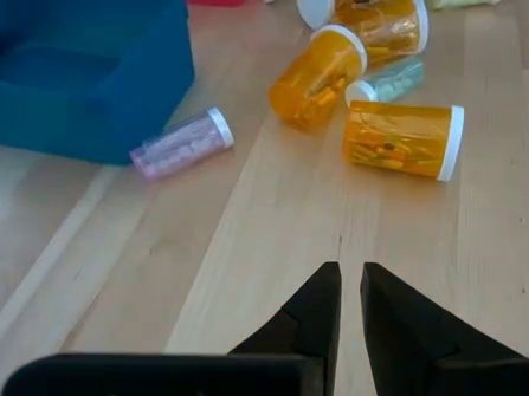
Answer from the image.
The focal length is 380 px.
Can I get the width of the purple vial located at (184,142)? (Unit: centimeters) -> 2.5 cm
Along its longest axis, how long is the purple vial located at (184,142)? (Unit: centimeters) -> 6.3 cm
